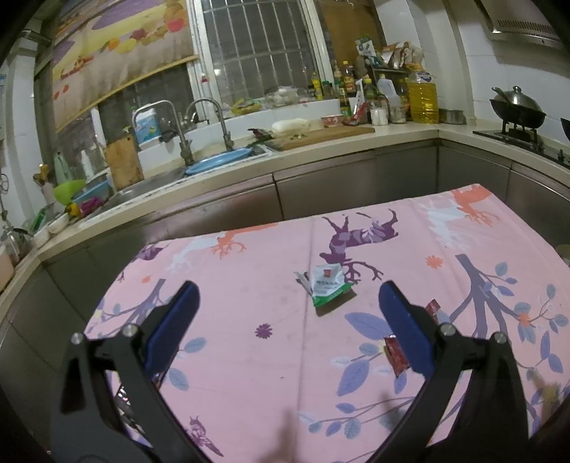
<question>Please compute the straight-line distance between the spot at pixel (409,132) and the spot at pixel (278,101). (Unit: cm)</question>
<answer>67.7</answer>
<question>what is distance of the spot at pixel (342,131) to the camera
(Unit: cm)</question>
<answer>74.7</answer>
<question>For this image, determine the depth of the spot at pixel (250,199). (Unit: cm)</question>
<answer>65.4</answer>
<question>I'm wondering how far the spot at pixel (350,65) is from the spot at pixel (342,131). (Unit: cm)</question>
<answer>70.8</answer>
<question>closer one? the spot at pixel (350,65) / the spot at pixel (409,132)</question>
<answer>spot at pixel (409,132)</answer>
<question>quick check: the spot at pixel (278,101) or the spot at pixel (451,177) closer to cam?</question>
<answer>spot at pixel (451,177)</answer>
